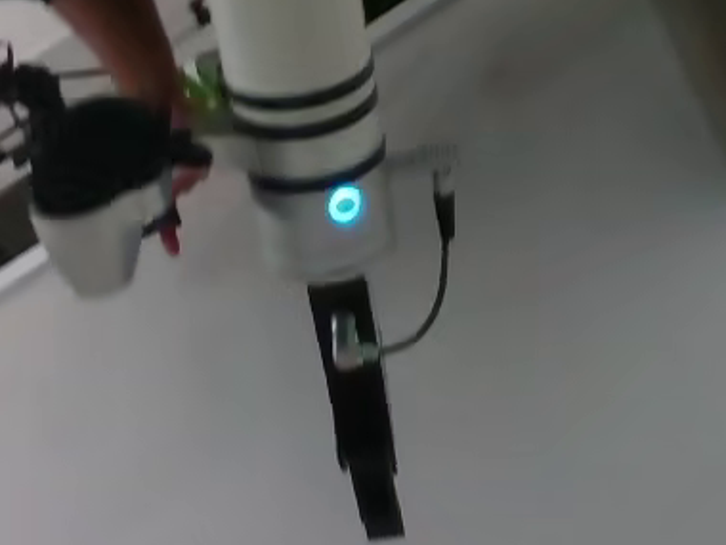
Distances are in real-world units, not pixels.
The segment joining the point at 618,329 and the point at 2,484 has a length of 0.47 m.
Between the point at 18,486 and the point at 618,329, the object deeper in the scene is the point at 18,486.
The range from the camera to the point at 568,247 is 0.77 m.
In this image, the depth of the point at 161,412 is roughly 0.84 m.
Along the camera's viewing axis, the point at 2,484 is 0.87 m out.
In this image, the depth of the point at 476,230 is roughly 0.82 m.
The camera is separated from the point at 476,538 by 0.68 m.
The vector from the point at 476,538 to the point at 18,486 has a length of 0.37 m.
